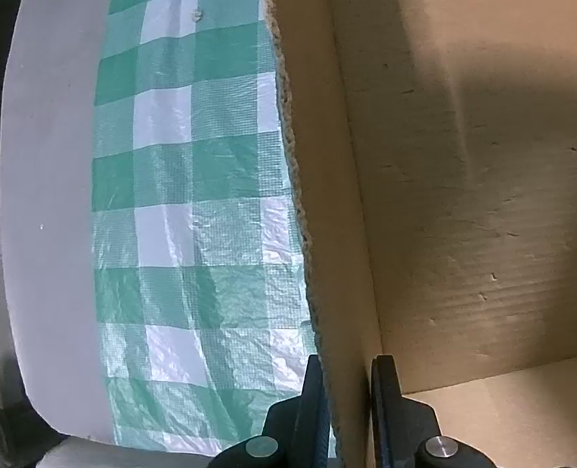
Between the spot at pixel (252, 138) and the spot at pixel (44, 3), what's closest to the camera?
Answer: the spot at pixel (252, 138)
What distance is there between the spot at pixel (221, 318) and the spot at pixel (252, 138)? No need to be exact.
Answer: 9 cm
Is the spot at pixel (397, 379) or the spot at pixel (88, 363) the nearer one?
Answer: the spot at pixel (397, 379)
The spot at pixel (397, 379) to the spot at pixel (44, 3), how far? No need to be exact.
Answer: 33 cm
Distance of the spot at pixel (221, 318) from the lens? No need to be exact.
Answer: 20 cm
